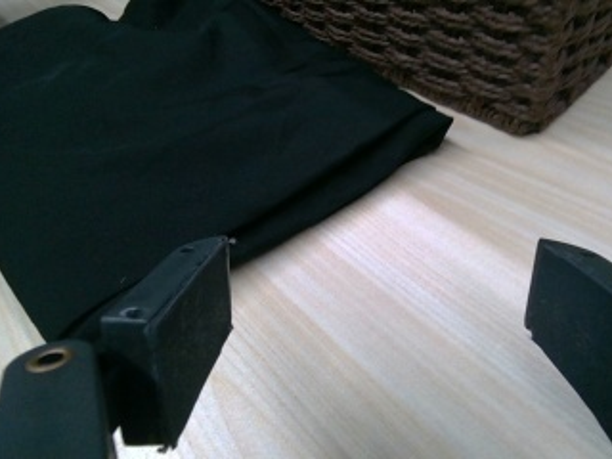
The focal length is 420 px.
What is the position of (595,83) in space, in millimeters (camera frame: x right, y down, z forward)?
(161, -81, 217)

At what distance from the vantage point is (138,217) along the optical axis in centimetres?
17.6

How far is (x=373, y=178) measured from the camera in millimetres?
186

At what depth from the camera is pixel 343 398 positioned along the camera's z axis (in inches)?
5.25

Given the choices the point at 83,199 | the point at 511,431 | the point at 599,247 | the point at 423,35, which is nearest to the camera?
the point at 511,431

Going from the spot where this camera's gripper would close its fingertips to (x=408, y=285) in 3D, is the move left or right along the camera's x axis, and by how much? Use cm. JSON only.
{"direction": "right", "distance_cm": 2.2}

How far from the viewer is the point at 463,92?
21.1cm

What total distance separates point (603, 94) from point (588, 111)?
0.063 feet

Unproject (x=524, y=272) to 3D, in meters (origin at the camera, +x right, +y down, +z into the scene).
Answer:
(0.083, 0.016, 0.151)

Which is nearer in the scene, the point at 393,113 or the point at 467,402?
the point at 467,402

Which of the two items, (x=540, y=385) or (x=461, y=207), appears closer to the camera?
(x=540, y=385)

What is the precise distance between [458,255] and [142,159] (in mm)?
143

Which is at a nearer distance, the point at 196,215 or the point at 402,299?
the point at 402,299

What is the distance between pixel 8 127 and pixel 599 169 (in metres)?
0.29

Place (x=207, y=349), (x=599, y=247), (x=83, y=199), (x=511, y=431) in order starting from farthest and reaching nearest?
(x=83, y=199) > (x=599, y=247) > (x=511, y=431) > (x=207, y=349)

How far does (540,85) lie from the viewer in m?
0.18

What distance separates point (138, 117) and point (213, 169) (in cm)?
6.0

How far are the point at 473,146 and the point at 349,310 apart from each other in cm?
10.9

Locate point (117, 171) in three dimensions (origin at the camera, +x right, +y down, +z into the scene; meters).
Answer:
(-0.083, -0.026, 0.192)

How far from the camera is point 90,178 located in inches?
7.54

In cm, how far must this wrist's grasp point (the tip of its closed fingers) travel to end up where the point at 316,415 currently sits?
5.8

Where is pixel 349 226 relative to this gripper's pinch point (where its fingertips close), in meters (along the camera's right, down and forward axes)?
(0.001, -0.008, 0.068)

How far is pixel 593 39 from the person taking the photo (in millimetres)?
190

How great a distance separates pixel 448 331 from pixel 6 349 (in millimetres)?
167

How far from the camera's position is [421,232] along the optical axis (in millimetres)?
171

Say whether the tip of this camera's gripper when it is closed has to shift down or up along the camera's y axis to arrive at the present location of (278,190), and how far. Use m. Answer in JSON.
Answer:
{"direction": "up", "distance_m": 0.023}

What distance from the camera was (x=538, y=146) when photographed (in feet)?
0.63
